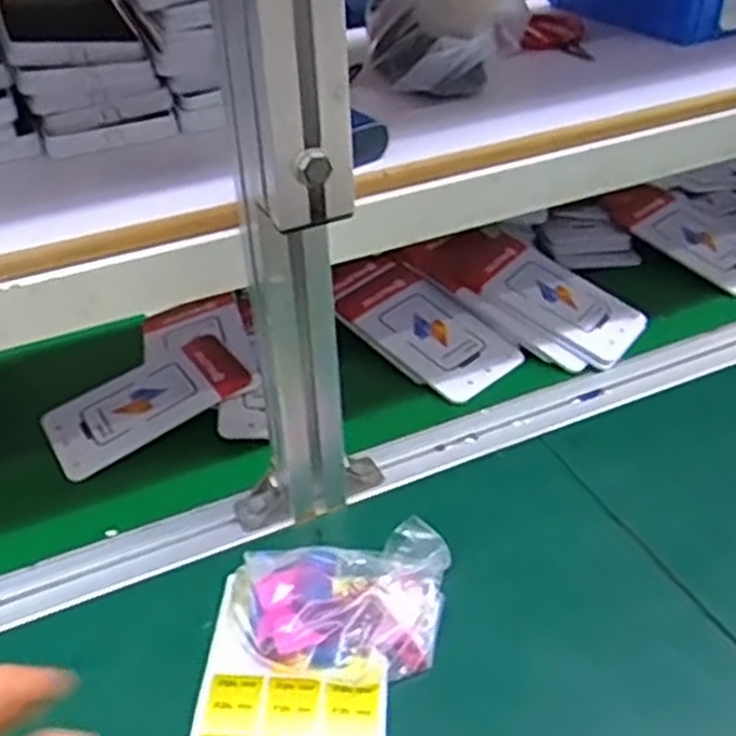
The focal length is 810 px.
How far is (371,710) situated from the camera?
1.514ft

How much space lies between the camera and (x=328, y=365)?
51.0 cm

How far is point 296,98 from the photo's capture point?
0.36 metres

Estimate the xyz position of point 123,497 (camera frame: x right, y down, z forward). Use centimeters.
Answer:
(-18.2, 9.5, 60.8)

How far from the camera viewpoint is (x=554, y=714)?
0.47 meters

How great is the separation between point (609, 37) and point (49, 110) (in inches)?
17.55

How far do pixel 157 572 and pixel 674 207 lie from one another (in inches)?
25.55

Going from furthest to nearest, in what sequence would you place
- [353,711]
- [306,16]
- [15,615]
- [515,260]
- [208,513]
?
1. [515,260]
2. [208,513]
3. [15,615]
4. [353,711]
5. [306,16]

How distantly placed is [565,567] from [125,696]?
28.0cm

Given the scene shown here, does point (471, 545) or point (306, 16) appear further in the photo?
point (471, 545)

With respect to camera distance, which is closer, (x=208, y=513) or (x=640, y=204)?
(x=208, y=513)

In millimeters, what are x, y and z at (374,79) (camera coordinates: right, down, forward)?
(5, -221, 608)

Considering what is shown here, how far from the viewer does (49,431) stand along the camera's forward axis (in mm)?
644

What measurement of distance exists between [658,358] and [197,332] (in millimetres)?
401

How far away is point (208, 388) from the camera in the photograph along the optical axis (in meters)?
0.65

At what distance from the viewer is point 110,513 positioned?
23.70 inches

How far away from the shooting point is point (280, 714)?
461mm

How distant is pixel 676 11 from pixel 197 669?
0.62m

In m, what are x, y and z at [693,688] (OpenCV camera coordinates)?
(0.182, 0.179, 0.480)

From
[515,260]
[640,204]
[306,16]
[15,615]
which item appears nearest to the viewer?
[306,16]

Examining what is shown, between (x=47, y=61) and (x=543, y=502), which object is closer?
(x=47, y=61)

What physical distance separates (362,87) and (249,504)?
325 millimetres

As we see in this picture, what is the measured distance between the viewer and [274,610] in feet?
1.65
